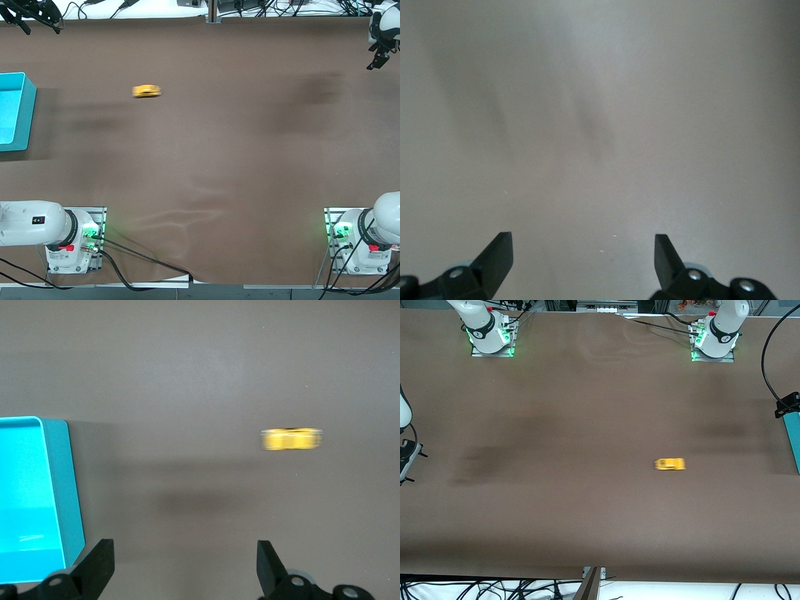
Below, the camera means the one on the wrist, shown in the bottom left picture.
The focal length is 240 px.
Q: Tell me the distance from the viewpoint to the car at (291, 438). A rough figure will do.
A: 21 in
Q: How far laterally do the gripper fingers have to travel to be aligned with the car at (291, 438)? A rough figure will do.
A: right: 8 in
